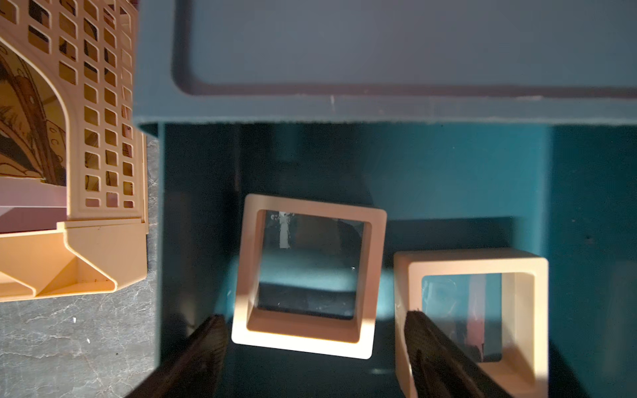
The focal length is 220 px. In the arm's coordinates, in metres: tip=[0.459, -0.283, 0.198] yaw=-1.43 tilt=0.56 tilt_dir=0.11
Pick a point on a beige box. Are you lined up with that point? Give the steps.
Beige box: pixel (521, 372)
Spot straight below the gripper: (315, 299)
Gap right in the image ≈ 0.106 m
Gap up in the image ≈ -0.033 m
Image right, in the arm's axes = (cos(yaw), sin(yaw)) = (cos(-1.43), sin(-1.43)) = (0.140, -0.990)
Image up, in the arm's axes = (-sin(yaw), cos(yaw)) = (0.990, 0.140)
Move = gap right * image right + gap up * image up = 0.106 * (0.140, -0.990) + (-0.033) * (0.990, 0.140) = (-0.018, -0.110) m
New position = tip + move = (0.459, -0.283) + (-0.018, -0.110) = (0.441, -0.393) m
Length of the move = sqrt((-0.018)^2 + (-0.110)^2) = 0.111 m
Lined up (within 0.02 m)? 0.111 >= 0.02, so no
